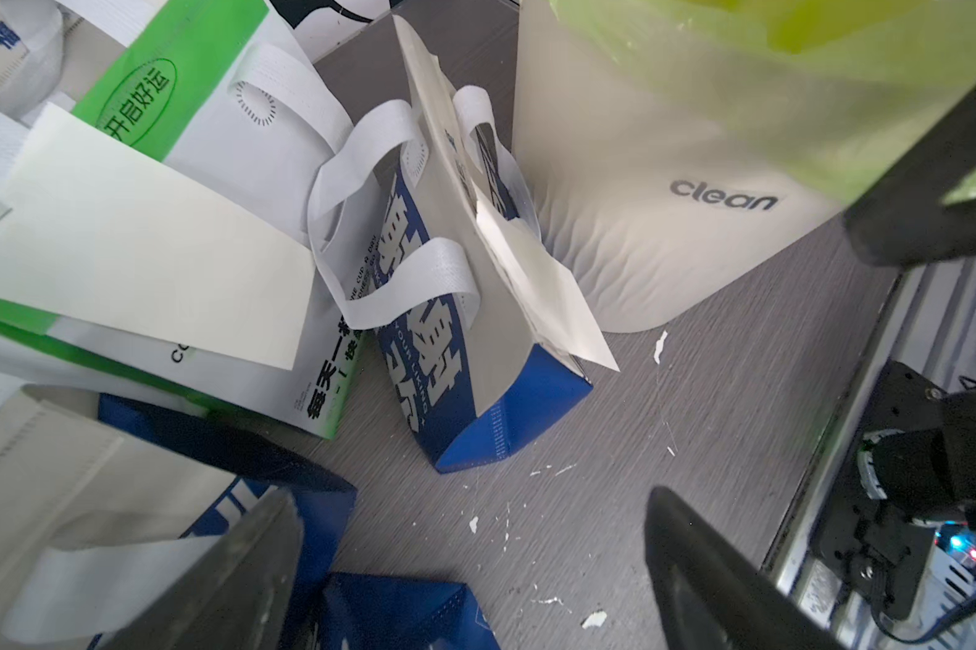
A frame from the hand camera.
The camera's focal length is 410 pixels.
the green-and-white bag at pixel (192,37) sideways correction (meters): 0.13 to the left
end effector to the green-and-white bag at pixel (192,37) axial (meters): 0.16
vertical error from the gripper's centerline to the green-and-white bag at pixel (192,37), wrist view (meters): 0.10 up
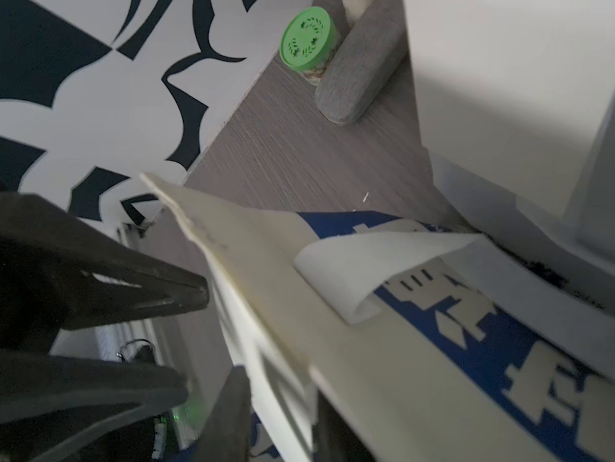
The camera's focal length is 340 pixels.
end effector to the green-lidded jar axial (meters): 0.34
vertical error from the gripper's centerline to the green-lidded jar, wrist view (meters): 0.05 up
